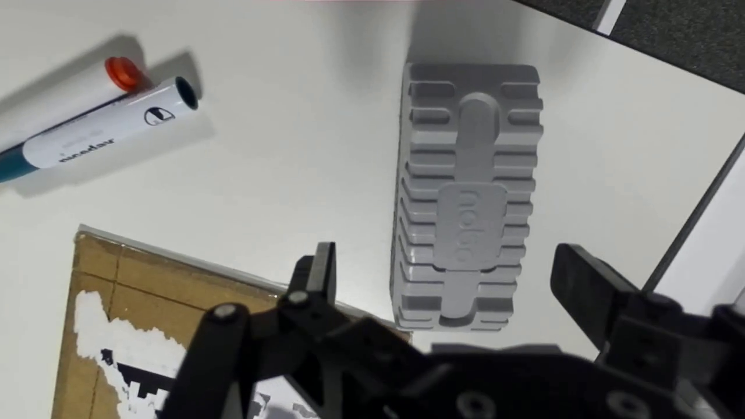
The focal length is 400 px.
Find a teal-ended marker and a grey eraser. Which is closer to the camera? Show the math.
Teal-ended marker: pixel (111, 124), depth: about 19.9 cm
Grey eraser: pixel (465, 198), depth: about 17.0 cm
Depths: 17.0 < 19.9
Closer to the camera: grey eraser
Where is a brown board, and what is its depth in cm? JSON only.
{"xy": [169, 285], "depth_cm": 24.4}
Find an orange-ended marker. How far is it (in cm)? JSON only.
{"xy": [64, 101], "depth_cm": 19.8}
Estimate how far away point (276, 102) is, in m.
0.211
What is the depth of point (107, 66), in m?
0.191
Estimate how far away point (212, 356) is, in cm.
8.9
